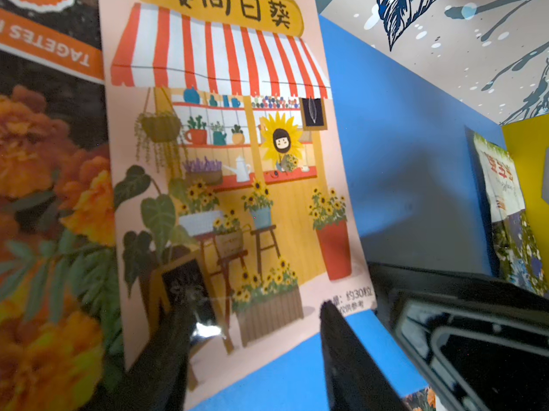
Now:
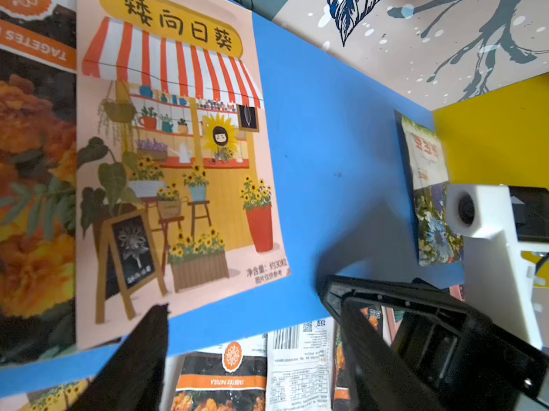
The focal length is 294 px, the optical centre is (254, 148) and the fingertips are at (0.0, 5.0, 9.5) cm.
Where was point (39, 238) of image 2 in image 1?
[43, 320]
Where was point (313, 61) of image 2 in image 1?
[371, 61]
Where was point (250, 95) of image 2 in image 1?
[315, 83]
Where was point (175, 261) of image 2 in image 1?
[241, 309]
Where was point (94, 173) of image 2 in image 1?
[136, 213]
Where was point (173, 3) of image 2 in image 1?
out of view
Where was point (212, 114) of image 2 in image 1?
[271, 114]
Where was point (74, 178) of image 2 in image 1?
[105, 225]
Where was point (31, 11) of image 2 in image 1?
[46, 0]
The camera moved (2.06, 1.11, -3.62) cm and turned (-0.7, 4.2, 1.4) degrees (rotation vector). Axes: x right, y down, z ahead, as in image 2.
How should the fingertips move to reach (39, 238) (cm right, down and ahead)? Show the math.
In image 1: (43, 320)
Lens distortion: small
With the camera's turn undone = (43, 320) rotated by (0.7, -4.2, -1.4) degrees = (15, 331)
Disparity in y = 331 - 238 = 93 px
Pixels from centre = 331 - 148 = 183 px
Depth = (focal length × move down - pixels from centre × move ahead) / disparity = (294 × 1.11 - 183 × (-3.62)) / 93 = (326.34 - (-662.46)) / 93 = 988.8 / 93 = 10.6 cm
Right of the camera ≈ -7.8 cm
Down from the camera ≈ 3.0 cm
From the fingertips = (right, down, depth) - fingertips = (-7.8, 3.0, 10.6) - (0.0, 5.0, 9.5) = (-7.8, -2.0, 1.1) cm
Is that point where the fingertips would close? no
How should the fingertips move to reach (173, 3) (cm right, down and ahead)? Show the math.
In image 1: out of view, so can't triangulate
Estimated depth ≈ 17.0 cm
Right of the camera ≈ -4.7 cm
Down from the camera ≈ -7.9 cm
From the fingertips = (right, down, depth) - fingertips = (-4.7, -7.9, 17.0) - (0.0, 5.0, 9.5) = (-4.7, -12.9, 7.5) cm
Is that point where the fingertips would close? no
